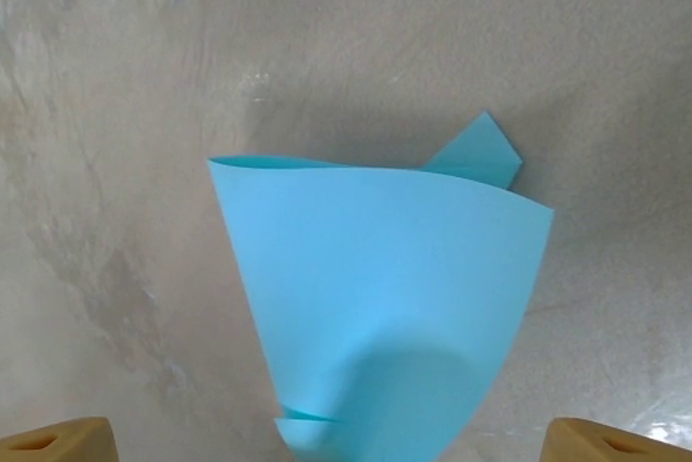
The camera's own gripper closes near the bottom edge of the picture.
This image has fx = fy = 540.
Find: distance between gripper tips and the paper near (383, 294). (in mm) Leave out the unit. 65
